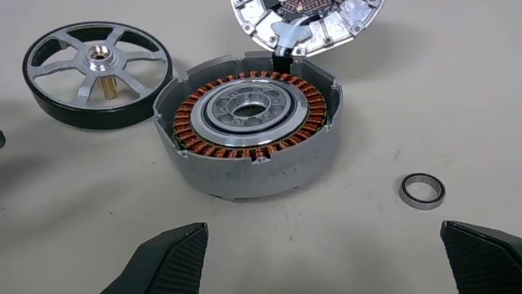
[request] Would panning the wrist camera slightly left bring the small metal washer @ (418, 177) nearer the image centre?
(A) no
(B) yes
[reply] A
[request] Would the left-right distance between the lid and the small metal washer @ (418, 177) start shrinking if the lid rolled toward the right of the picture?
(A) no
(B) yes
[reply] B
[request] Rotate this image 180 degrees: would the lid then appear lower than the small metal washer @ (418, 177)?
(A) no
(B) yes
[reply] B
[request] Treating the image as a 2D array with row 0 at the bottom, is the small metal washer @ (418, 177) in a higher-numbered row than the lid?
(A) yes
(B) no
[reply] B
